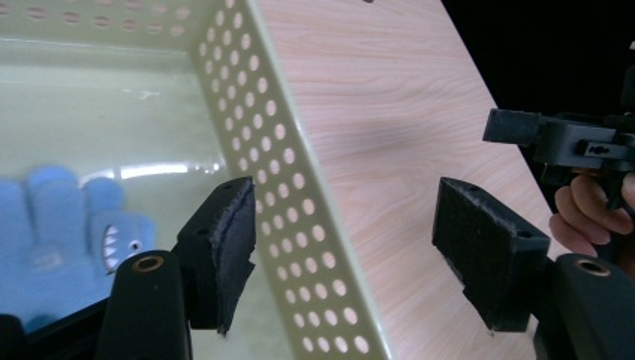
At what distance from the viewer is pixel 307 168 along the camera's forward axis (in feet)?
0.56

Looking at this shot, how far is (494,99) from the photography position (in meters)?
0.67

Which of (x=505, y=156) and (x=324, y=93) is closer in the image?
(x=324, y=93)

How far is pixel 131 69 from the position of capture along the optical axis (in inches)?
8.48

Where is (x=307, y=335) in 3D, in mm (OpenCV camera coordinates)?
(-6, 93, 195)

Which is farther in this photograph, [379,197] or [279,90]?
[379,197]

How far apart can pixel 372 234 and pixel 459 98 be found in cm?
32.1

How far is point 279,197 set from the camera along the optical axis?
0.19 m

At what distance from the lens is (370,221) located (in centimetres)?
29.8

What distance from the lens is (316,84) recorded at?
0.32 meters

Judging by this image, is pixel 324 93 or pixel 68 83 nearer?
pixel 68 83

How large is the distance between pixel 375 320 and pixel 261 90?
0.14 meters

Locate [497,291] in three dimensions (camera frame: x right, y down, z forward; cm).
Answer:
(3.7, 2.3, 6.6)

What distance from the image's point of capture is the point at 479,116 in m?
0.52

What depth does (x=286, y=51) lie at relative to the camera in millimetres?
313

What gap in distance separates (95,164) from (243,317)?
0.414 feet

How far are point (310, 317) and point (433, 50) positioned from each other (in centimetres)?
46.7
